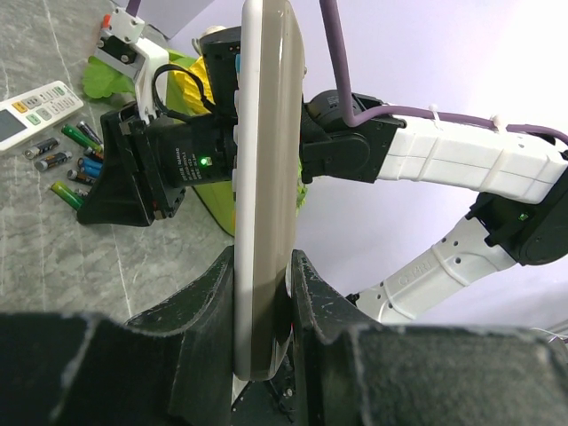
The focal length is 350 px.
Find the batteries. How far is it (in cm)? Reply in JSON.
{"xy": [62, 160], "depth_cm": 34.9}
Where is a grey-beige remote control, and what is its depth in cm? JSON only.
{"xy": [267, 133], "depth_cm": 10.8}
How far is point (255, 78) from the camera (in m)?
0.10
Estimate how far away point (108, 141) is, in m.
0.28
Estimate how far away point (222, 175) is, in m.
0.30
